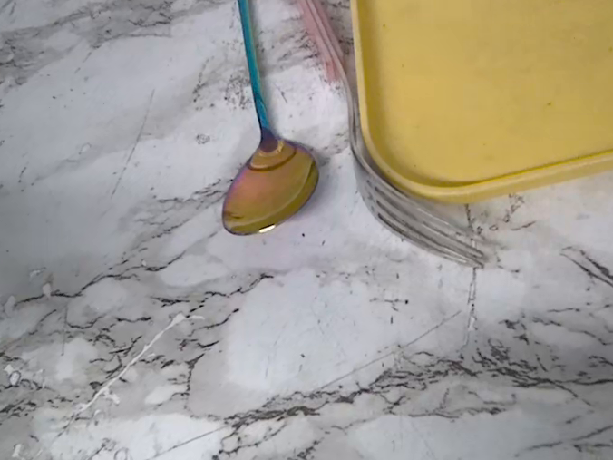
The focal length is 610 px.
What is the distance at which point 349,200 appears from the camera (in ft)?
0.780

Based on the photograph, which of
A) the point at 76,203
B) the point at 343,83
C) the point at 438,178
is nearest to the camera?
the point at 438,178

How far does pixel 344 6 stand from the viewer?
0.940 ft

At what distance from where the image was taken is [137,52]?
325 millimetres

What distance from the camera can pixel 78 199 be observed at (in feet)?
0.957

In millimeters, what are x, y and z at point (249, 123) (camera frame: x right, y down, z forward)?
(-24, -42, 275)

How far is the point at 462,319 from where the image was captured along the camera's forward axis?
199 millimetres

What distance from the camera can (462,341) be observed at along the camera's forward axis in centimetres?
19.5

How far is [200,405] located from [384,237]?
88 mm

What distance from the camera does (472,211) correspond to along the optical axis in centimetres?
21.5

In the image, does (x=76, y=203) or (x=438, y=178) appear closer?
(x=438, y=178)

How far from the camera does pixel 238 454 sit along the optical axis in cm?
20.6

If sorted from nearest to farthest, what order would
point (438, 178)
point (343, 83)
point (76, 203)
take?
point (438, 178)
point (343, 83)
point (76, 203)

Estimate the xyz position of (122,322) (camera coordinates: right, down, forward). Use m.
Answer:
(-0.073, 0.036, 0.250)

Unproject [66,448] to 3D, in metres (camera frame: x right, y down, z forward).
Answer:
(-0.090, 0.078, 0.233)

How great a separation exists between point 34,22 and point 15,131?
73 millimetres

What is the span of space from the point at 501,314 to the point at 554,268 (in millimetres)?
23

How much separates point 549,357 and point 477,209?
0.057 m

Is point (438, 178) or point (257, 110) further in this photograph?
point (257, 110)

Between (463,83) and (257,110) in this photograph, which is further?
(257,110)

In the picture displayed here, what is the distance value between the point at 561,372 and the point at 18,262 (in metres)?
0.236

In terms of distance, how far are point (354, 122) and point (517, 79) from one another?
0.209 feet

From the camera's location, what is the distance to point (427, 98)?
242 millimetres
